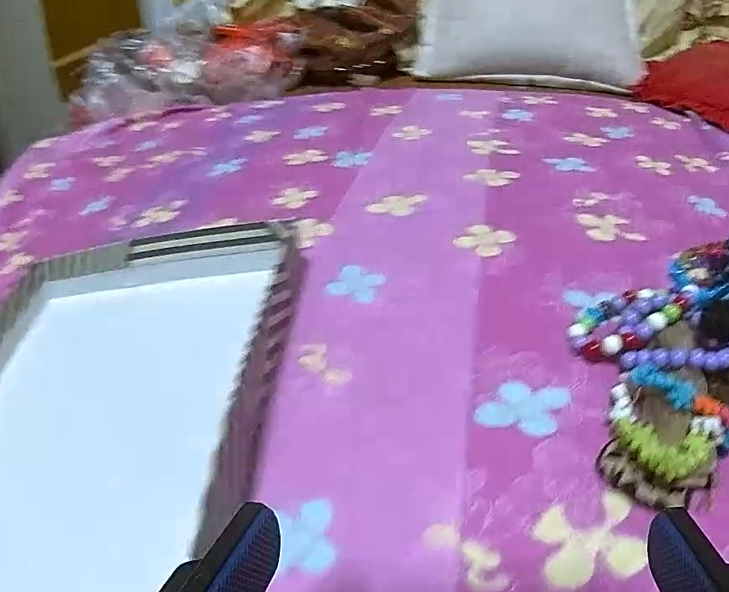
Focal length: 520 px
How far does the camera sit from the point at (x=220, y=73), in inches? Round it.
=> 33 in.
depth of the point at (x=219, y=499)
I need it in inches. Round it.
=> 7 in.
How far back from the lens is the point at (x=202, y=451), in inches? Round it.
=> 9 in.
does the point at (x=682, y=198) sit closer to the lens than the point at (x=253, y=407) does
(yes/no)
=> No.
What is the distance between the camera and the point at (x=220, y=379), in inches? Round it.
=> 10 in.
Looking at this photo, what's the depth of the point at (x=558, y=354), in inches? Round it.
=> 10 in.
